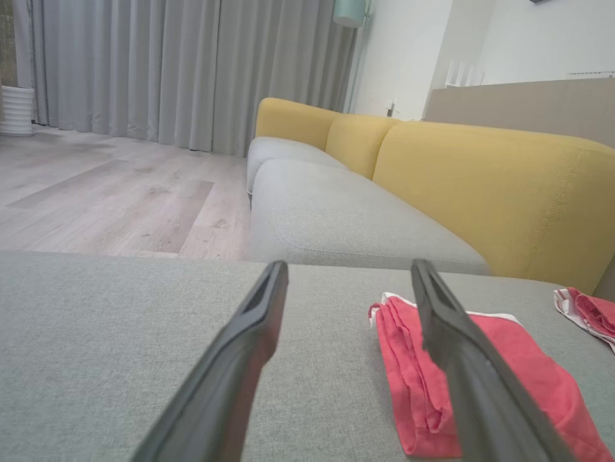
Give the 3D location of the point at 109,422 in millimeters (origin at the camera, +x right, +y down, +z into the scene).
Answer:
(-119, 116, 194)

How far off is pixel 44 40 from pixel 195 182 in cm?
218.4

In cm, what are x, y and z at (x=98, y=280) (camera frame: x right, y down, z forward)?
(-21.5, 5.2, 34.6)

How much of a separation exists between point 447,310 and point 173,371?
0.734 ft

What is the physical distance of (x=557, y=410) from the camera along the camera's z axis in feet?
0.623

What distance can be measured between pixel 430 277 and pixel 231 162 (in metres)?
3.186

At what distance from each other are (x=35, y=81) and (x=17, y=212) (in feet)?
8.045

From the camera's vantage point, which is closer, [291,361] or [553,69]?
[291,361]

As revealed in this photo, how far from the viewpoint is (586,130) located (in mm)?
852

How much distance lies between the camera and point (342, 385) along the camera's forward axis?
238 mm

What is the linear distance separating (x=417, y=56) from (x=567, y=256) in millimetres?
1749

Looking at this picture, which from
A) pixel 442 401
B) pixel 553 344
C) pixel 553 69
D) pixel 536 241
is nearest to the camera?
pixel 442 401

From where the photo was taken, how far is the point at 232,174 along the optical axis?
8.663 ft

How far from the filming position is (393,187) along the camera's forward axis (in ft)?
4.682

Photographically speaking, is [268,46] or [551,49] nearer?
[551,49]

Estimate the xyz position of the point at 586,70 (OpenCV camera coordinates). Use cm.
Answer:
(110.9, -64.7, 111.3)

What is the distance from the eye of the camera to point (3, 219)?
125.2 centimetres

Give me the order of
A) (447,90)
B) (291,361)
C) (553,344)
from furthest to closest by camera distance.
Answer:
(447,90) → (553,344) → (291,361)

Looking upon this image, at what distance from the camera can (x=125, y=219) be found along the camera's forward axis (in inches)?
56.41

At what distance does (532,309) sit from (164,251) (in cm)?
116.7

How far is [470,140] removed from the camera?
97.0cm

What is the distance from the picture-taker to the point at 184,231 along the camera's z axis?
141.5 centimetres
